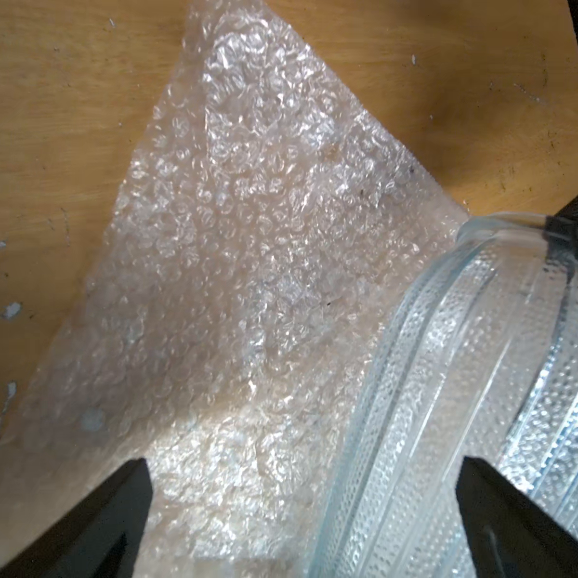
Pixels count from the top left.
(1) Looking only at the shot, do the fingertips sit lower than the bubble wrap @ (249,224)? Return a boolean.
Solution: True
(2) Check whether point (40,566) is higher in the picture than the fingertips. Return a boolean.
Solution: False
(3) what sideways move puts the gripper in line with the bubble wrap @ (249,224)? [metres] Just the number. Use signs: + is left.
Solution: 0.024
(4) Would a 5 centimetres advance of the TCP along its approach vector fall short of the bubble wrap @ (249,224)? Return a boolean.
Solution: True
